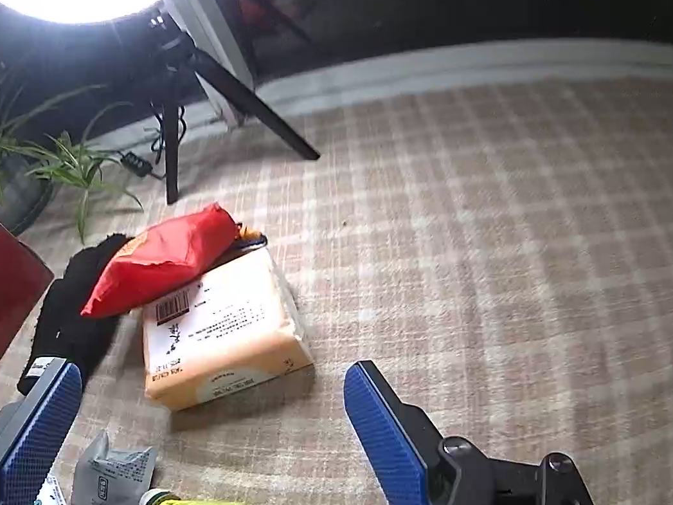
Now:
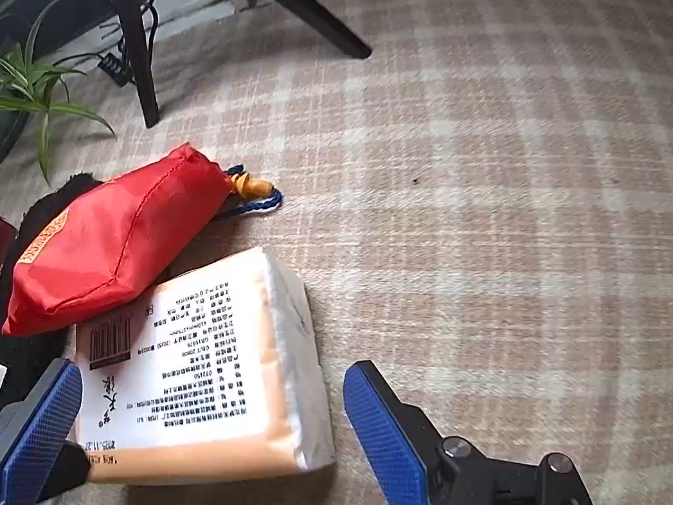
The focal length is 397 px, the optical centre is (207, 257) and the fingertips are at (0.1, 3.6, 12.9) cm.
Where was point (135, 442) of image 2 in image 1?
[195, 354]
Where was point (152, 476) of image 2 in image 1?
[206, 374]
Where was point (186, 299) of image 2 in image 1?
[224, 276]
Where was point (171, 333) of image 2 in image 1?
[216, 294]
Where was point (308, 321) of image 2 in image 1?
[290, 290]
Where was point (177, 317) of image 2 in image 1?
[219, 286]
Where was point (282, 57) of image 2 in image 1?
[263, 161]
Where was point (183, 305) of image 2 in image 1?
[223, 280]
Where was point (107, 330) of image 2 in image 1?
[170, 301]
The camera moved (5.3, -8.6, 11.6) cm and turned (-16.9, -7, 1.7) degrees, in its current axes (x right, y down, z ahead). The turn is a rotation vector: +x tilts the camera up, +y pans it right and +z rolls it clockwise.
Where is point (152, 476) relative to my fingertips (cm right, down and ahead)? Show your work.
Same point in image 1: (206, 374)
Lens distortion: too large to triangulate
Depth by eye ≈ 13.5 cm
Right of the camera ≈ -2.1 cm
Down from the camera ≈ 8.4 cm
Offset = (right, down, depth) − fingertips = (-2.1, 8.4, 13.5) − (0.1, 3.6, 12.9) = (-2.2, 4.8, 0.6) cm
Is that point where the fingertips would close? no
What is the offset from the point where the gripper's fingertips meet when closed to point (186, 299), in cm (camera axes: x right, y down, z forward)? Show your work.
Same point in image 1: (224, 276)
Lens distortion: small
With the camera's turn undone = (224, 276) rotated by (16.9, 7, -1.7) degrees = (274, 155)
Shift in y = 155 − 299 = -144 px
Pixels from centre = 155 − 257 = -102 px
Depth = (focal length × move down − pixels from centre × move ahead) / shift = (397 × (-8.6) − (-102) × 11.6) / (-144) = (-3414.2 − (-1183.2)) / (-144) = -2231 / (-144) = 15.5 cm
Right of the camera = (x − centre x) × depth / focal length = (186 − 207) × 15.5 / 397 = -0.8 cm
Down from the camera = (y − centre y) × depth / focal length = (299 − 257) × 15.5 / 397 = 1.6 cm
Offset = (right, down, depth) − fingertips = (-0.8, 1.6, 15.5) − (0.1, 3.6, 12.9) = (-0.9, -2.0, 2.6) cm
Is that point where the fingertips would close? no
